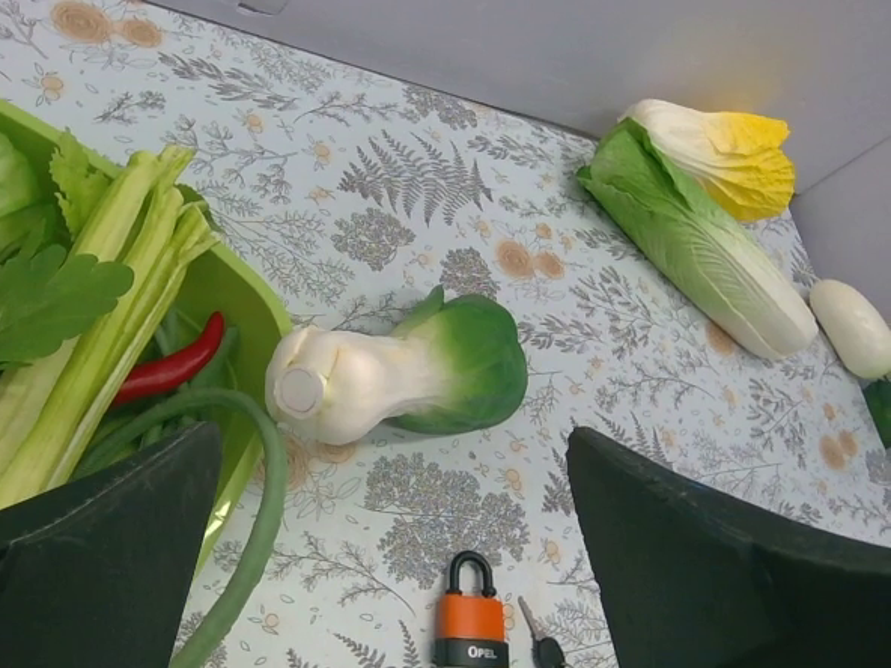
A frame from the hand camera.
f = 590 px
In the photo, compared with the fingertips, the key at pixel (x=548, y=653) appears lower.
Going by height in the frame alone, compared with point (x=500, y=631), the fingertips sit higher.
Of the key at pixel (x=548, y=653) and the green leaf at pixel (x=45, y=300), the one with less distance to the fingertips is the green leaf.
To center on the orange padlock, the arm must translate right.
